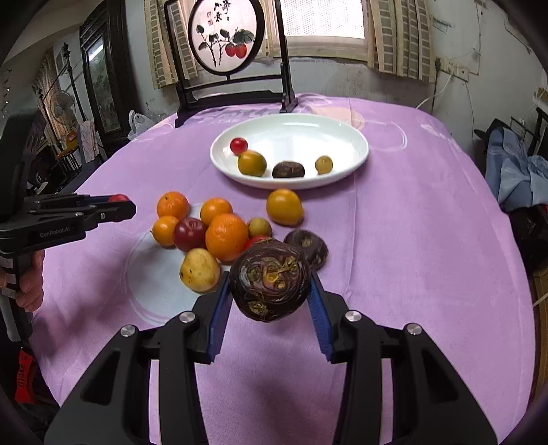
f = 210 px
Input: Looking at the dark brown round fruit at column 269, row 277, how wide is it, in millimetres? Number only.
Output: 43
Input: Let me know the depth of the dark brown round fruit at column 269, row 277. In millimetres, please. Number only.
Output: 102
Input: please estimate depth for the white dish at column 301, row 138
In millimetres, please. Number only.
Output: 374
